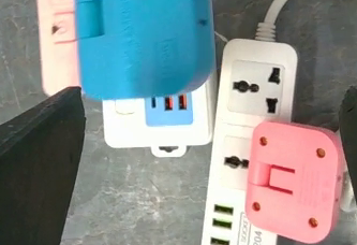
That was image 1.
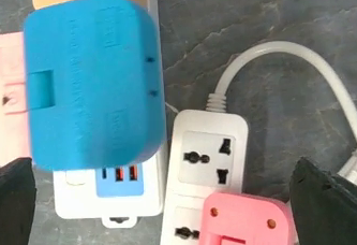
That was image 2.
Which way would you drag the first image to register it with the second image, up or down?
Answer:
Down
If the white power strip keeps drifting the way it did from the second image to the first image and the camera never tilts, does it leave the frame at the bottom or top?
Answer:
Top
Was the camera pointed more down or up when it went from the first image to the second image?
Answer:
Up
